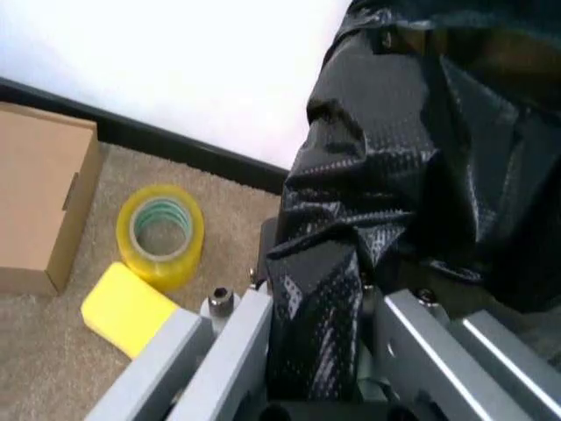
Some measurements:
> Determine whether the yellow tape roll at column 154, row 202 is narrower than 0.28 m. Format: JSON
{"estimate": true}
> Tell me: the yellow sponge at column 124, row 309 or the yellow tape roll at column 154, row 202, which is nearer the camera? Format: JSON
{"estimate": "yellow sponge"}
